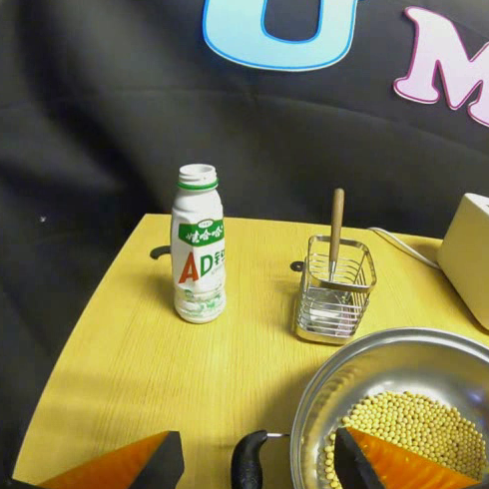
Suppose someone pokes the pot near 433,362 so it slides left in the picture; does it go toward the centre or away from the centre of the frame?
toward the centre

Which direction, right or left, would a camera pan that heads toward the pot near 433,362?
right

